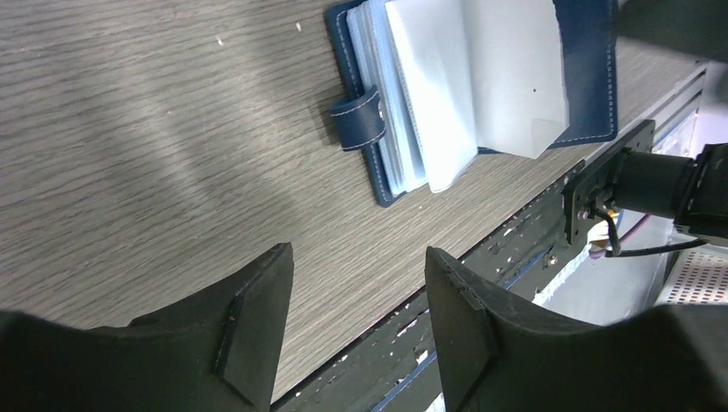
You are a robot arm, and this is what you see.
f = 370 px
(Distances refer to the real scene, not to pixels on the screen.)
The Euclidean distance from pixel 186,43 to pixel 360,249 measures 0.13 meters.
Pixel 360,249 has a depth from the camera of 0.21 meters.
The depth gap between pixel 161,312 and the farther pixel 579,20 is 0.10 meters.
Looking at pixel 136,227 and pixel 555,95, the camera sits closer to pixel 136,227.
